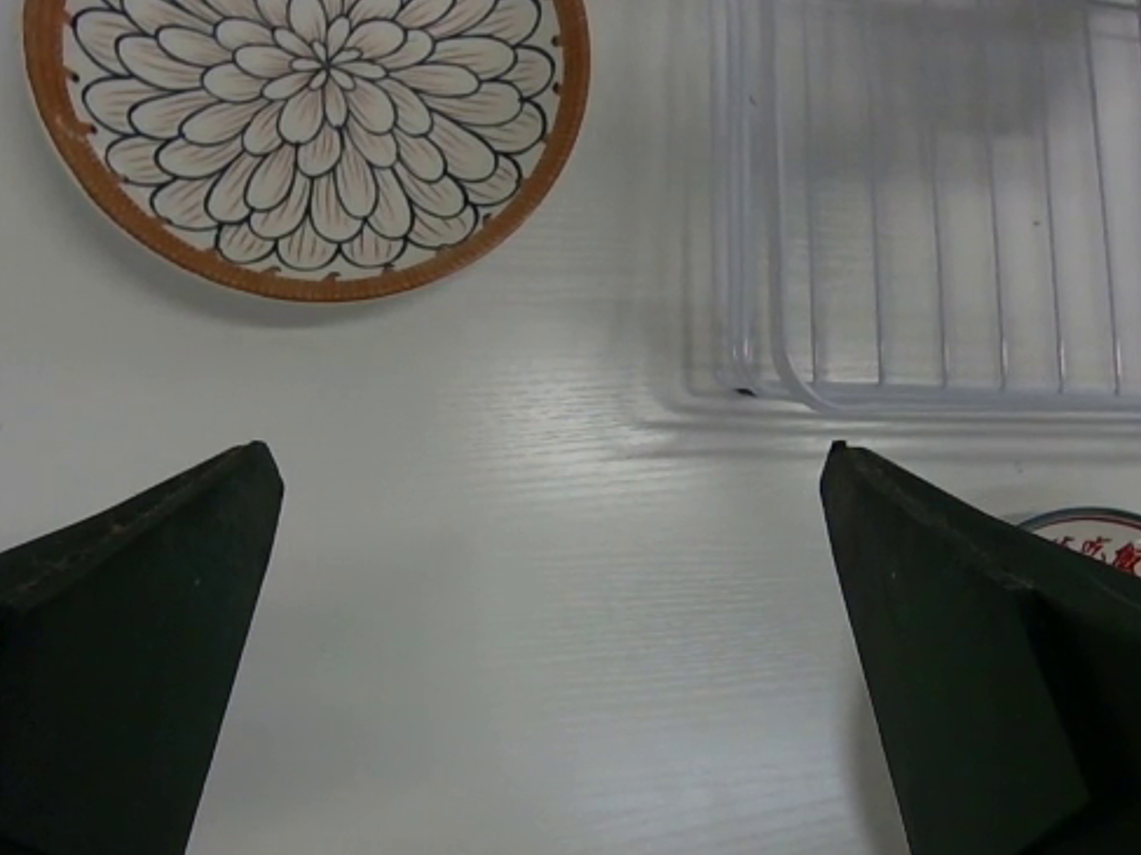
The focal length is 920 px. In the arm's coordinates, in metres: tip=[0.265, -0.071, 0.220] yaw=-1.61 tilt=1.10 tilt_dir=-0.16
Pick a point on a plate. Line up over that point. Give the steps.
Plate: pixel (305, 31)
Where the gripper would land: (438, 512)
Offset right in the picture ≈ -0.058 m
Offset up in the picture ≈ 0.187 m
Picture right, in the arm's axes = (cos(yaw), sin(yaw)) = (cos(-1.61), sin(-1.61)) = (-0.039, -0.999)
Picture up, in the arm's axes = (-sin(yaw), cos(yaw)) = (0.999, -0.039)
Move = offset right × picture right + offset up × picture up = -0.058 × (-0.039, -0.999) + 0.187 × (0.999, -0.039) = (0.189, 0.051) m
Target = tip + move = (0.265, -0.071) + (0.189, 0.051) = (0.454, -0.020) m
Length of the move = √(0.189² + 0.051²) = 0.196 m
Lined up already (within 0.02 m)? 0.196 ≥ 0.02, so no
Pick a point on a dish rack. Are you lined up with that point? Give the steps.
Dish rack: pixel (1003, 200)
Where the gripper would land: (438, 512)
Offset right in the picture ≈ 0.263 m
Offset up in the picture ≈ 0.145 m
Picture right, in the arm's axes = (cos(yaw), sin(yaw)) = (cos(-1.61), sin(-1.61)) = (-0.039, -0.999)
Picture up, in the arm's axes = (-sin(yaw), cos(yaw)) = (0.999, -0.039)
Move = offset right × picture right + offset up × picture up = 0.263 × (-0.039, -0.999) + 0.145 × (0.999, -0.039) = (0.135, -0.268) m
Target = tip + move = (0.265, -0.071) + (0.135, -0.268) = (0.400, -0.339) m
Length of the move = √(0.135² + (-0.268)²) = 0.300 m
Lined up (within 0.02 m)? 0.300 ≥ 0.02, so no
